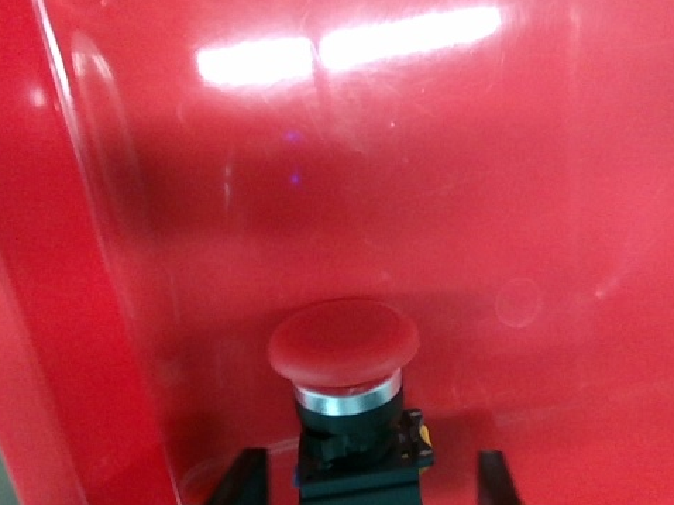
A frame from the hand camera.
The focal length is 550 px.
**Horizontal and vertical move so the jaws point at the red-capped button located at column 351, row 405?**
0 cm left / 3 cm up.

**Is the red button located at column 360, row 449 less than 2 cm away from the gripper tips or not? Yes or no?**
No.

